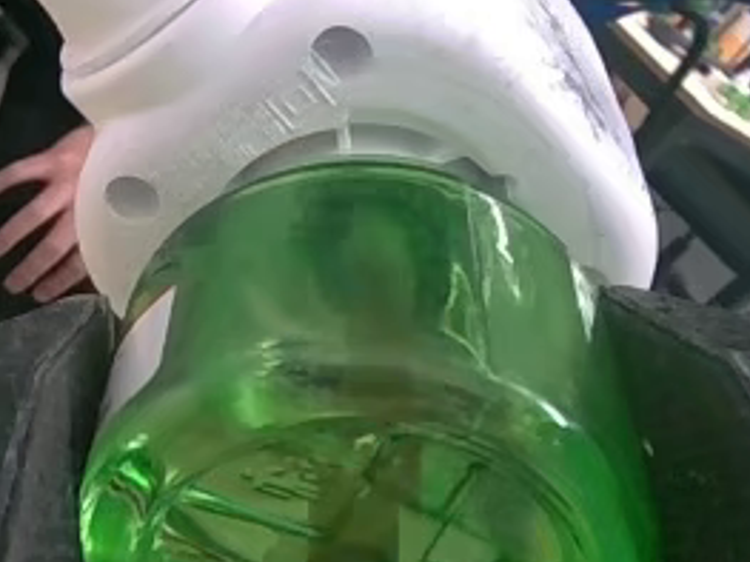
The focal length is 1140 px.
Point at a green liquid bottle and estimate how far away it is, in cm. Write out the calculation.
Position in the image: (360, 483)
Edge pixels: (92, 449), (640, 449)
Size in pixels = 640 - 92 = 548 px
Physical size ≈ 4.0 cm
Depth = focal length * physical size / size in pixels = 1140 * 4.0 / 548 = 8.3 cm
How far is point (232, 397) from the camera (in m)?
0.079
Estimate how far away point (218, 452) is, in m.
0.081
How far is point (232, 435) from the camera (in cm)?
8.0
